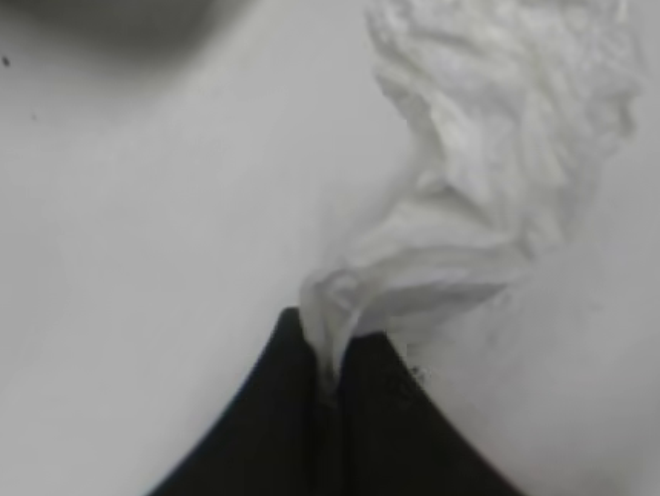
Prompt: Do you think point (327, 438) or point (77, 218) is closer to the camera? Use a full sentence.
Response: Of the two, point (327, 438) and point (77, 218), the one nearest the camera is point (327, 438).

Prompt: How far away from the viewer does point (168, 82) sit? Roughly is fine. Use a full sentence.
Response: The distance between the lens and point (168, 82) is 23 centimeters.

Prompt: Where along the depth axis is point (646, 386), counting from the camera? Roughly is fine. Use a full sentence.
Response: The camera sees point (646, 386) at a depth of 24 centimeters.

